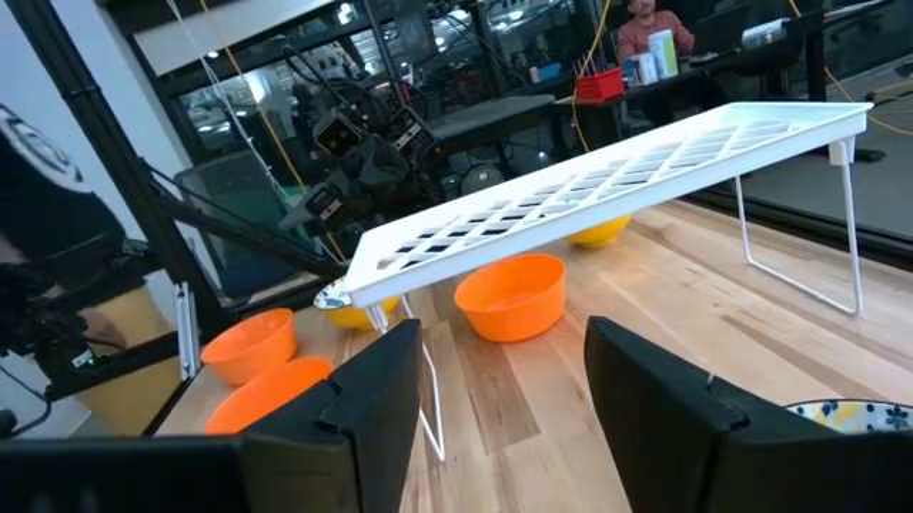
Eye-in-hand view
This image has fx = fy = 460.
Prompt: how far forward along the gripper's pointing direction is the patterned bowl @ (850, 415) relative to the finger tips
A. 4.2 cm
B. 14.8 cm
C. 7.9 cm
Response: C

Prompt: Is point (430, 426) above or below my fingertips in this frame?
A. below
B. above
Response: A

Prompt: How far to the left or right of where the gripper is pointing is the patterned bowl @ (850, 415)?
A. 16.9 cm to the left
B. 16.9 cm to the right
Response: B

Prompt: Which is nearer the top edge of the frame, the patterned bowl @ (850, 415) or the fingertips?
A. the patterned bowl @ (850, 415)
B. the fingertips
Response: B

